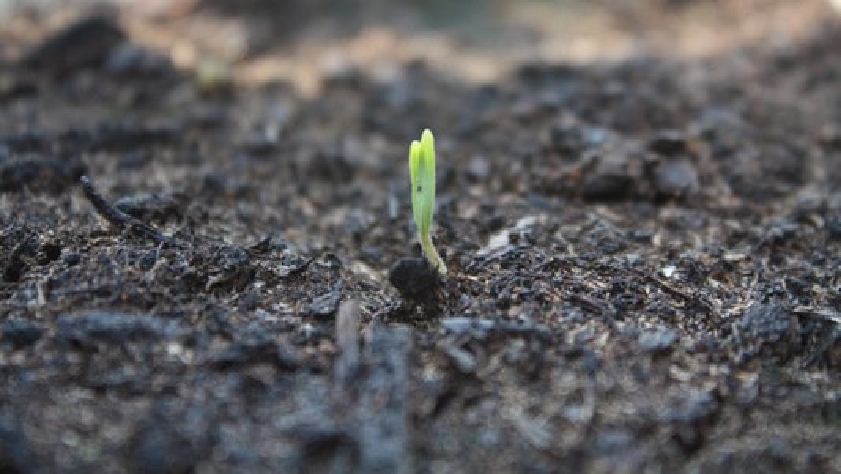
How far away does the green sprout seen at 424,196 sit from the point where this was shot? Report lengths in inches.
8.1 in.

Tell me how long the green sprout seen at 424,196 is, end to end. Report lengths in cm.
2.4 cm.

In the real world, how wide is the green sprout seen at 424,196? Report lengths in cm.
0.4 cm.

